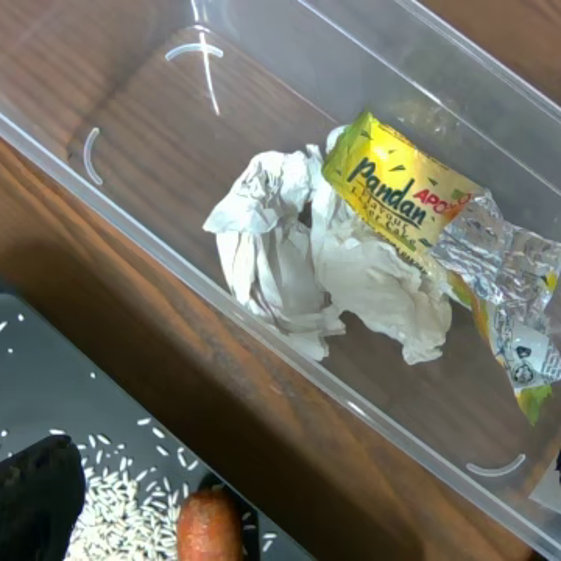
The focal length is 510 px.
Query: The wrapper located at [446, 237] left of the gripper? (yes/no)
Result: no
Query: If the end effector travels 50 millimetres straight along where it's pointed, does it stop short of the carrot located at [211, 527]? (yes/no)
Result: yes
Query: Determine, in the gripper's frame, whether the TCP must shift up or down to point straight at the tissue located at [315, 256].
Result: down
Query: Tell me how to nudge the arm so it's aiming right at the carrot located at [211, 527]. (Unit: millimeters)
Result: 44 left, then 113 down
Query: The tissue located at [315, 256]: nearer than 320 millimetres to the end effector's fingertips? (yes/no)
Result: yes
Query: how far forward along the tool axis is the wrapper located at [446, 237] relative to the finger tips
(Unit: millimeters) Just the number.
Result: 145
